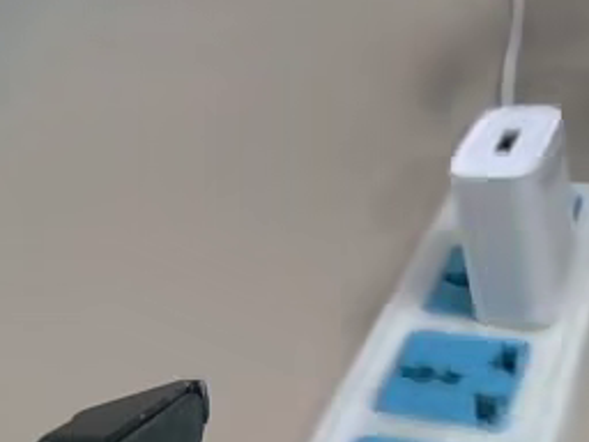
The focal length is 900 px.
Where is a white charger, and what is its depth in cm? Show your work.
Position in the image: (509, 169)
Opposite edges: (499, 109), (534, 328)
Size in pixels = sqrt((534 - 499)^2 + (328 - 109)^2) = 222 px
Real size ≈ 5.9 cm
Distance from the camera = focal length * real size / size in pixels = 900 * 5.9 / 222 = 23.9 cm
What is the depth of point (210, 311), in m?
0.323
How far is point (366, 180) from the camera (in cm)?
38.1
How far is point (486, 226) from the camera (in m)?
0.228
